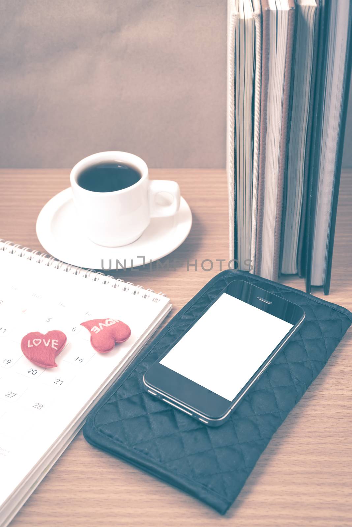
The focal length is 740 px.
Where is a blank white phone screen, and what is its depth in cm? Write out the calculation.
Pixel: (226, 346)
Edge pixels: (179, 373), (277, 317)
Span in pixels = sqrt((277 - 179)**2 + (373 - 317)**2) = 113 px
Physical span ~ 8.0 cm
Depth = focal length * physical span / span in pixels = 740 * 8.0 / 113 = 52.4 cm
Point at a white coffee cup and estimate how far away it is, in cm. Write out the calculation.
Pixel: (122, 203)
Edge pixels: (74, 203), (179, 197)
Span in pixels = sqrt((179 - 74)**2 + (203 - 197)**2) = 105 px
Physical span ~ 8.6 cm
Depth = focal length * physical span / span in pixels = 740 * 8.6 / 105 = 60.6 cm
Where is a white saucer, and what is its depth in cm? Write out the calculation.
Pixel: (90, 253)
Edge pixels: (37, 233), (183, 239)
Span in pixels = sqrt((183 - 37)**2 + (239 - 233)**2) = 146 px
Physical span ~ 12.4 cm
Depth = focal length * physical span / span in pixels = 740 * 12.4 / 146 = 62.8 cm
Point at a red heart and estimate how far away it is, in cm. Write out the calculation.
Pixel: (106, 333)
Edge pixels: (81, 325), (130, 333)
Span in pixels = sqrt((130 - 81)**2 + (333 - 325)**2) = 50 px
Physical span ~ 3.6 cm
Depth = focal length * physical span / span in pixels = 740 * 3.6 / 50 = 53.3 cm
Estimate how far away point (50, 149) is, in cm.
72.1
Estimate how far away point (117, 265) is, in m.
0.604
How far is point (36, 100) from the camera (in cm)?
68.9
